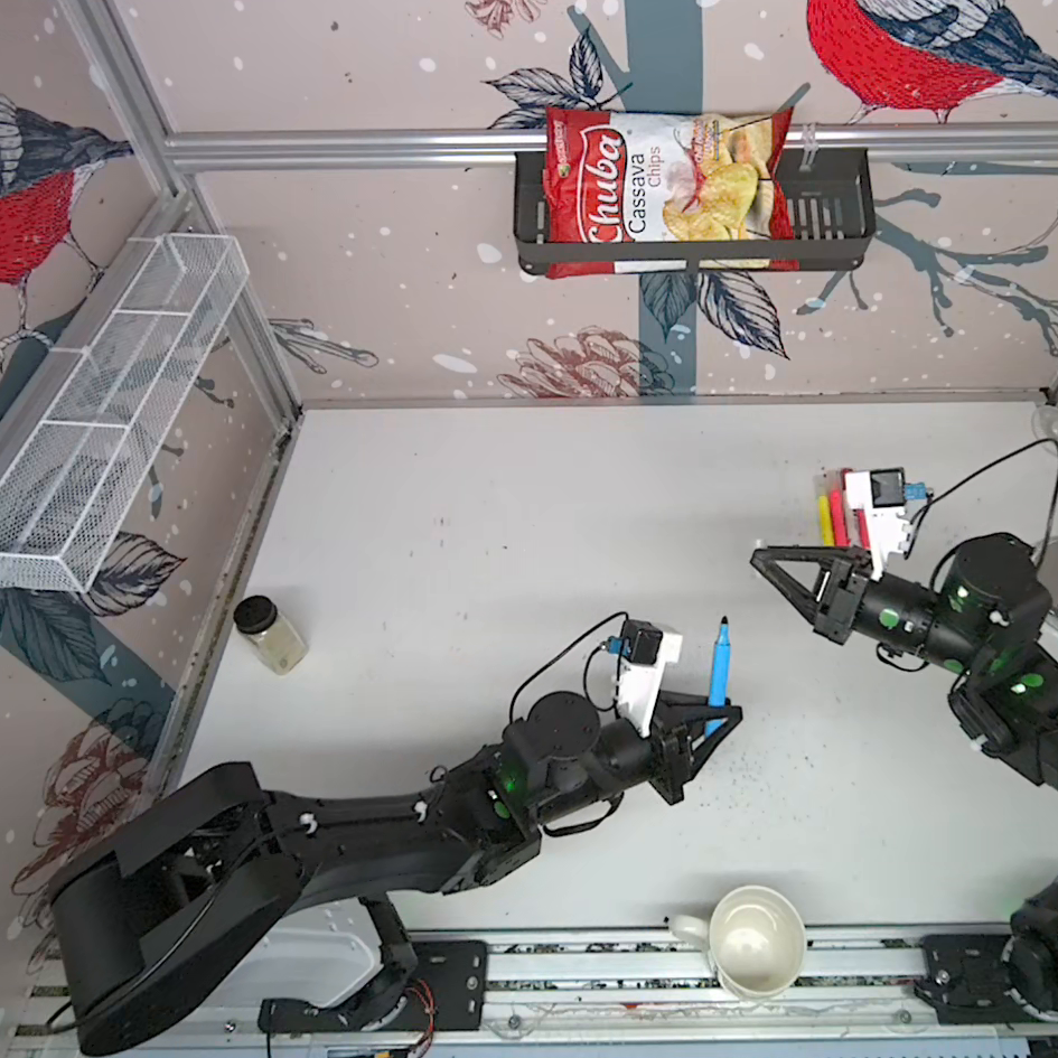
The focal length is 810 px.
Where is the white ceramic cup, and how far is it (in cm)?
(755, 933), 76.8 cm
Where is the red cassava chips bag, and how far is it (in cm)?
(625, 192), 89.9 cm
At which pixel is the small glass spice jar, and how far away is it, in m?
(262, 624), 0.881 m
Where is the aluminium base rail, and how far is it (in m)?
(584, 1019), 0.736 m
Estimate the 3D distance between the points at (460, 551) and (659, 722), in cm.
46.4
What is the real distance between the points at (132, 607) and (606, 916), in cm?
61.6
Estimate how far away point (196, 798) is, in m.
0.466
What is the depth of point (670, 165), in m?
0.879
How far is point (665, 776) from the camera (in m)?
0.679
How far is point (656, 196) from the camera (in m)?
0.898
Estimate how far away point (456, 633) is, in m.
0.997
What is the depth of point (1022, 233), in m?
1.069
